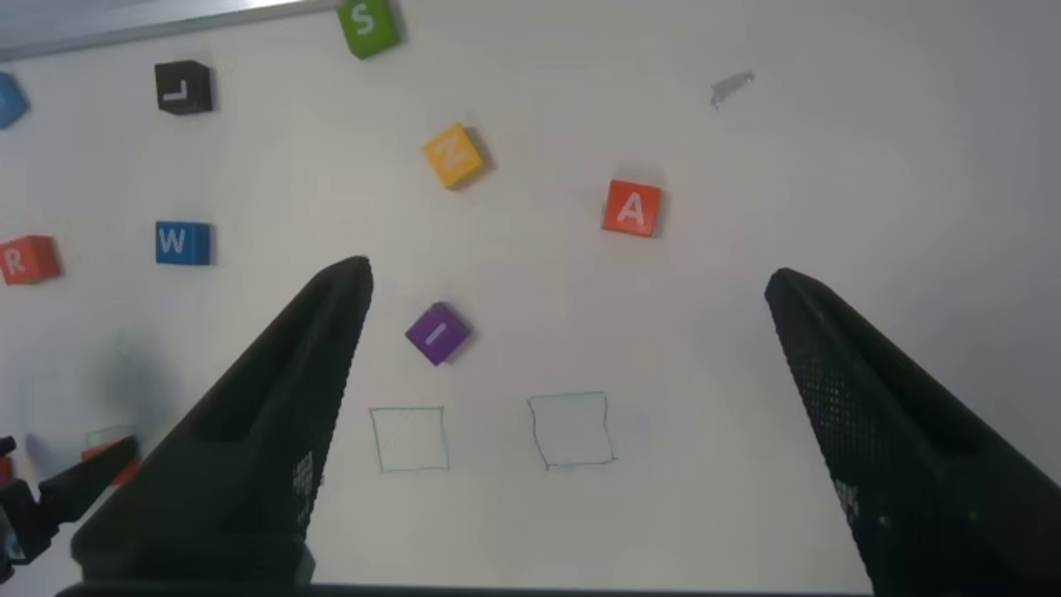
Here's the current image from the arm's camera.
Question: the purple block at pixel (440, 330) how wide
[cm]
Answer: 3.1 cm

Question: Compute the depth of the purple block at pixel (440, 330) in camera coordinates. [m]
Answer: 0.343 m

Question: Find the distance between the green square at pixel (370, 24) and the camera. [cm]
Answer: 33.1 cm

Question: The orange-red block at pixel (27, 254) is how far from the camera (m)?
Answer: 0.381 m

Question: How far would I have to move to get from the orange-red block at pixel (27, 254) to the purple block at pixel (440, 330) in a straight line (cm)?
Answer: 30.9 cm

